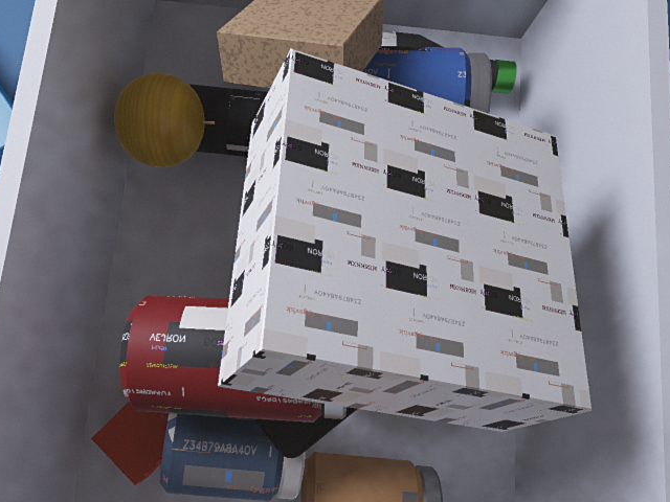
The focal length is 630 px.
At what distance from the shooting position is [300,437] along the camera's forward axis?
0.43m

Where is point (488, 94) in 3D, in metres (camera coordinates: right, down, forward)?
(0.112, -0.115, 0.471)

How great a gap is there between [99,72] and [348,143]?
25.2 centimetres

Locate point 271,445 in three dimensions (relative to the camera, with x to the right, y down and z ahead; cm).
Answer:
(-4.4, 13.6, 44.0)

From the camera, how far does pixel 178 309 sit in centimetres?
38.2

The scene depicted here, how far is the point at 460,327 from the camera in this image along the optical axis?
315mm

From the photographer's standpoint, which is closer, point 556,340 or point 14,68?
point 556,340

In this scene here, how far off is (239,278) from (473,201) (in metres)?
0.14

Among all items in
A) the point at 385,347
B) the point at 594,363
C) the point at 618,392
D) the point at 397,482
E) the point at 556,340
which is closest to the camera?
the point at 385,347

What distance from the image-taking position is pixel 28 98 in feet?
1.21

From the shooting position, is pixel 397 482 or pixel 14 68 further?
pixel 14 68

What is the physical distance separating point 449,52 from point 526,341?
249 millimetres

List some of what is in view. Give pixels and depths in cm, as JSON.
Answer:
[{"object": "box", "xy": [402, 257], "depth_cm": 31.7}, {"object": "block", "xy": [134, 441], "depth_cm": 48.6}]

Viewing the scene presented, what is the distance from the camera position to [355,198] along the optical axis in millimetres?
320

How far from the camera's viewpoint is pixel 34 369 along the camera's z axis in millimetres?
404

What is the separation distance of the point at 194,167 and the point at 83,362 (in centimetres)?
20.4

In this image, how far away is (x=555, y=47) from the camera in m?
0.57

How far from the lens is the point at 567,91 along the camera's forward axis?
53.1 centimetres
